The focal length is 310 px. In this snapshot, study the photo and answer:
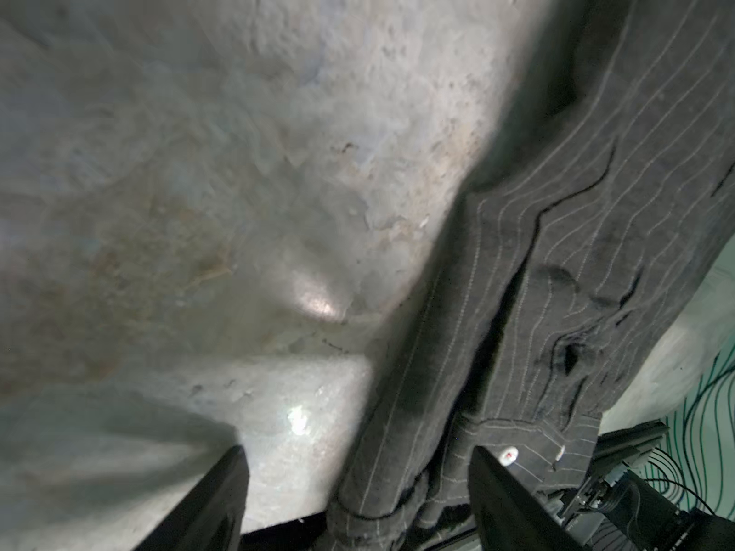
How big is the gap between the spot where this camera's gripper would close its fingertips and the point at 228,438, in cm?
3.9

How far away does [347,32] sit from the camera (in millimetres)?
66

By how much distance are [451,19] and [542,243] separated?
7.2 centimetres

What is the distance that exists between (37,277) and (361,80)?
0.074 m

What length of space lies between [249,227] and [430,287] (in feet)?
0.207

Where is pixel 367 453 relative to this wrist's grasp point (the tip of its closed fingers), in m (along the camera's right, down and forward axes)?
(0.004, 0.010, 0.023)

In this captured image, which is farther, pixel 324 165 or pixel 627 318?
pixel 627 318

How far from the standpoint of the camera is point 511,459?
0.537 feet

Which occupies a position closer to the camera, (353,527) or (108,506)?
(108,506)

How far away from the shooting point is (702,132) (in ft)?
0.393

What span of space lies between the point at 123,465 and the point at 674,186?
0.216 metres

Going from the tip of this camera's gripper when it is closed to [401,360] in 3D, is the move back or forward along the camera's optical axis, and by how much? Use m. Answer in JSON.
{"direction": "forward", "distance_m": 0.021}

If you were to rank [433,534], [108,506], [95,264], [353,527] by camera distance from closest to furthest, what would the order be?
1. [95,264]
2. [108,506]
3. [353,527]
4. [433,534]

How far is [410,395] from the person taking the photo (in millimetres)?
111

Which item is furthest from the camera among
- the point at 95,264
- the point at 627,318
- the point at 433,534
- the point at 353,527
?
the point at 627,318

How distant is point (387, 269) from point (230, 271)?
0.045 metres

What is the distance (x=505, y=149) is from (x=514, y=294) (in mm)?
48

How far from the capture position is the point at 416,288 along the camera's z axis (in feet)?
0.345

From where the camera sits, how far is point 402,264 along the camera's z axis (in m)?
0.098

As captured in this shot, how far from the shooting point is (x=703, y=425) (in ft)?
1.834

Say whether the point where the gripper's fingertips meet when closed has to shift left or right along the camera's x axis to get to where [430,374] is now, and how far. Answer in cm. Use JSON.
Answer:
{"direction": "right", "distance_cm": 2.6}

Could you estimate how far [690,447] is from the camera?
1.857ft

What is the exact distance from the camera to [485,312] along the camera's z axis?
0.112 m

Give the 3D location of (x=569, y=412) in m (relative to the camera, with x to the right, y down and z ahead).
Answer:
(0.120, 0.077, 0.186)

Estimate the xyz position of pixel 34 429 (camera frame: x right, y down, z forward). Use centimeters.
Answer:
(-7.2, 3.1, 6.4)

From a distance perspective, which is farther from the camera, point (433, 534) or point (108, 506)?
point (433, 534)

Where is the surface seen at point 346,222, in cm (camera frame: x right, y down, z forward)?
(-0.6, -1.3, 8.3)
